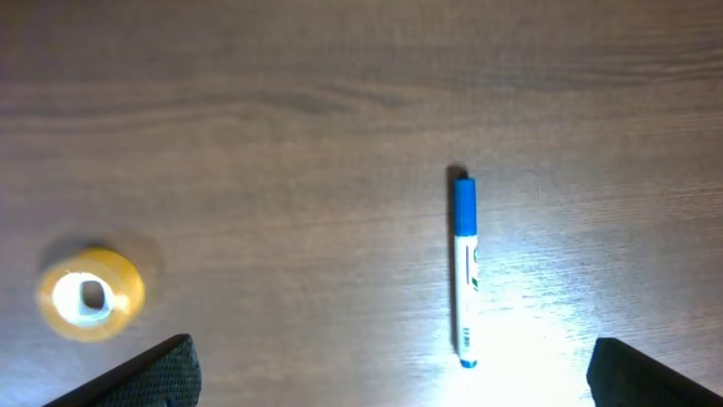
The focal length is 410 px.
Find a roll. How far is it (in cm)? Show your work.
Position in the image: (90, 296)
Endpoints: (72, 257), (112, 336)
Size in the image = sqrt((112 - 72)^2 + (336 - 257)^2) = 89 px
True size ≈ 5.6 cm
Depth = focal length * true size / size in the image = 410 * 5.6 / 89 = 25.8 cm
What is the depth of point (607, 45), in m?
0.27
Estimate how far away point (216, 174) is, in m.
0.26
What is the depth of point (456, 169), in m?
0.28
